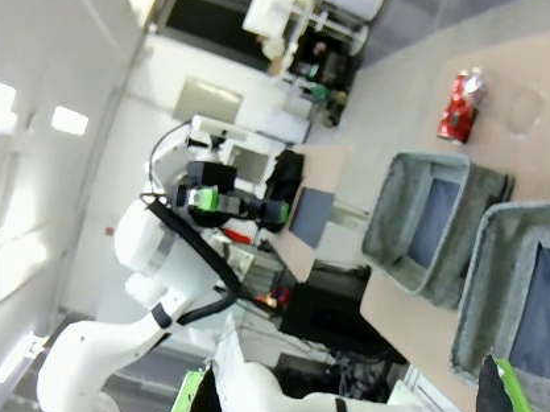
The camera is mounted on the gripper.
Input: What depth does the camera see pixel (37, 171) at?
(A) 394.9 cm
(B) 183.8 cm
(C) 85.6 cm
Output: A
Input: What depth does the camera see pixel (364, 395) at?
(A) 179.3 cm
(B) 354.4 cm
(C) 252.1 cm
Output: C
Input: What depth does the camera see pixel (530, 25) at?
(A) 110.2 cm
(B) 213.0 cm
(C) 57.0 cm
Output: B
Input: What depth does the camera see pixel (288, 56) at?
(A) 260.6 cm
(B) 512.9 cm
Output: B
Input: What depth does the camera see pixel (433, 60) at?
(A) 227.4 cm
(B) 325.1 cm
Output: B
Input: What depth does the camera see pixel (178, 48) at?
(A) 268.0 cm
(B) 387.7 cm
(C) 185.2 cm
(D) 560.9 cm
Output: D
